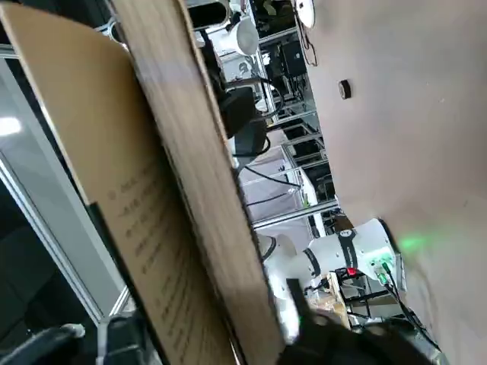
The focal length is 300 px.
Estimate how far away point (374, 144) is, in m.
0.824
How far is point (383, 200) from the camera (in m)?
0.869
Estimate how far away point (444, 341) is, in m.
0.727
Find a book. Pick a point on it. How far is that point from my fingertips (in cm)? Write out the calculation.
Where the fingertips would meet: pixel (228, 287), depth ≈ 15.6 cm
Book: pixel (149, 163), depth ≈ 14.8 cm
Ahead = object depth - fingertip depth = 14.8 - 15.6 = -0.8 cm
Right of the fingertips ≈ -3.9 cm
Down from the fingertips ≈ -6.5 cm
Total distance = √(ahead² + right² + down²) = √((-0.8)² + (-3.9)² + (-6.5)²) = 7.6 cm
